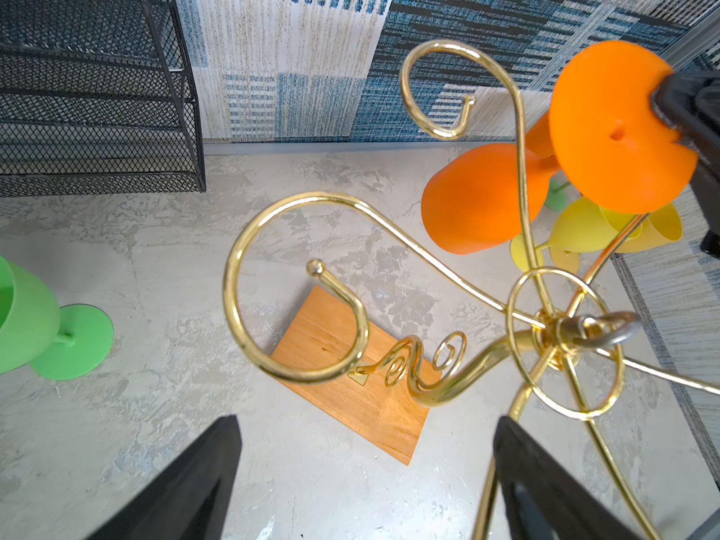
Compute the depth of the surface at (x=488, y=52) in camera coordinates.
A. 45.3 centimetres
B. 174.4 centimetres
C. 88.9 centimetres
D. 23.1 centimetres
A.
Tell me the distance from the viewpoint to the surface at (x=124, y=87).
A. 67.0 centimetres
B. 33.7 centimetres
B.
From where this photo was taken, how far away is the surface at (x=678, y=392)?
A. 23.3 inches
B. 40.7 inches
A.
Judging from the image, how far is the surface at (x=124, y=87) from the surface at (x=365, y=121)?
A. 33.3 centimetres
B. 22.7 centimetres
A.
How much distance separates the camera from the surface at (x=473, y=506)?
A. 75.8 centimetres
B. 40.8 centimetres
B.
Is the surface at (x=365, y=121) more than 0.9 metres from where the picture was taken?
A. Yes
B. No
B.
